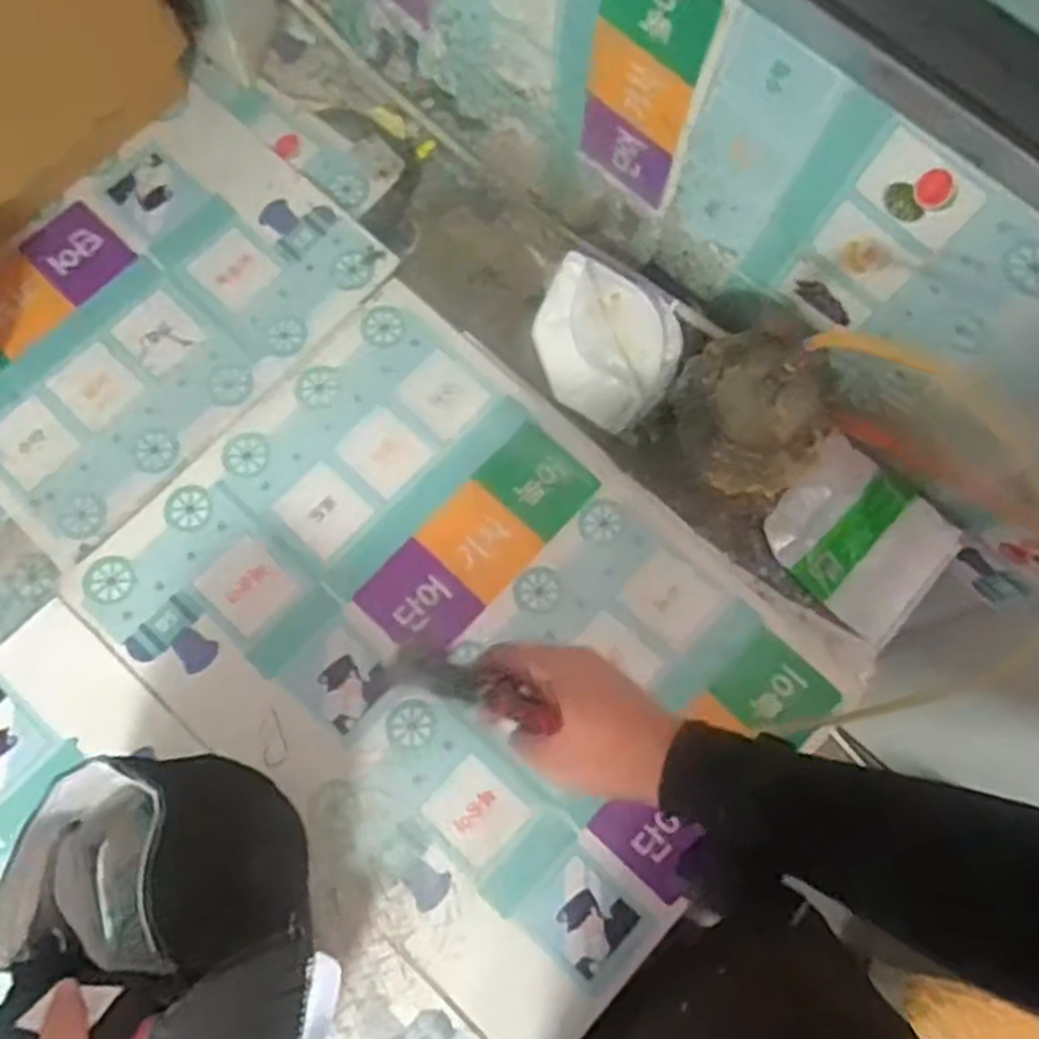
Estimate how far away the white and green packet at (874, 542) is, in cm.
78.2
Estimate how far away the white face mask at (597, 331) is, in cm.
77.5
